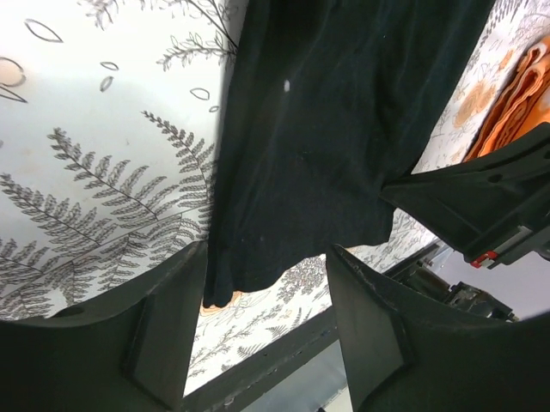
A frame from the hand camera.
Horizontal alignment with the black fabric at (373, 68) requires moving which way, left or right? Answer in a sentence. Relative to my fingers, the black fabric at (373, 68) is on my right.
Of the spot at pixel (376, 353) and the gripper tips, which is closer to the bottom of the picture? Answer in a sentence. The spot at pixel (376, 353) is nearer the bottom of the picture than the gripper tips.
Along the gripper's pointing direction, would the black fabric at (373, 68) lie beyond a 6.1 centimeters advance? Yes
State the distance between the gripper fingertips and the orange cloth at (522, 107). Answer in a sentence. The orange cloth at (522, 107) lies roughly 0.37 meters from the fingertips.
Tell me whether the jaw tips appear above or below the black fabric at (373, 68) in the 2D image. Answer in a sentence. In the 2D image, the jaw tips are below the black fabric at (373, 68).
